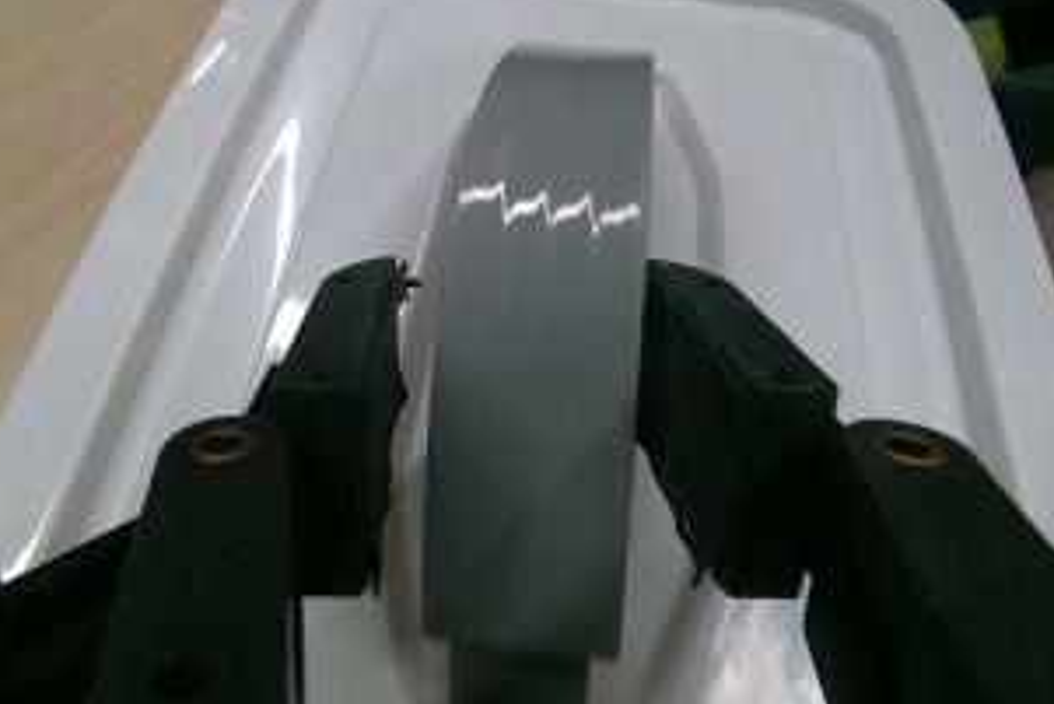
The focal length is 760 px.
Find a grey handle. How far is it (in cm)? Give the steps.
Pixel: (555, 323)
Endpoints: (437, 344), (640, 357)
Size in the image = √((640 - 437)² + (357 - 344)²) = 203 px
Physical size ≈ 2.5 cm
Distance = focal length · physical size / size in the image = 760 · 2.5 / 203 = 9.4 cm
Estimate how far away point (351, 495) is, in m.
0.078
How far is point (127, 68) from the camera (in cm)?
35.0
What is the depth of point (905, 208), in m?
0.166
